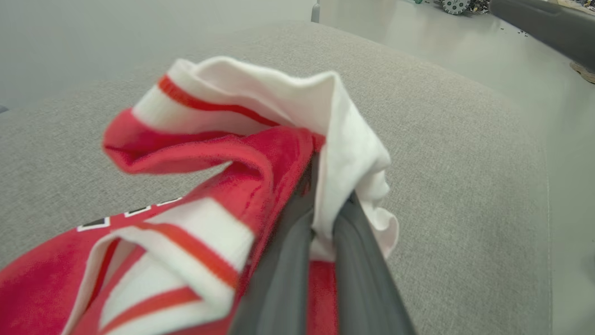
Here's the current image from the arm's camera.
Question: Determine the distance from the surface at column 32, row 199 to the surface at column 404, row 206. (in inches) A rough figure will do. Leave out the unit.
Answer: 10

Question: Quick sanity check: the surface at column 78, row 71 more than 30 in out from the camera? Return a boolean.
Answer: false

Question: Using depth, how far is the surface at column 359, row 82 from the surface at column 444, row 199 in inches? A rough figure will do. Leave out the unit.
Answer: 8

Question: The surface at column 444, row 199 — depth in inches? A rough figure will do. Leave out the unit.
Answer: 9

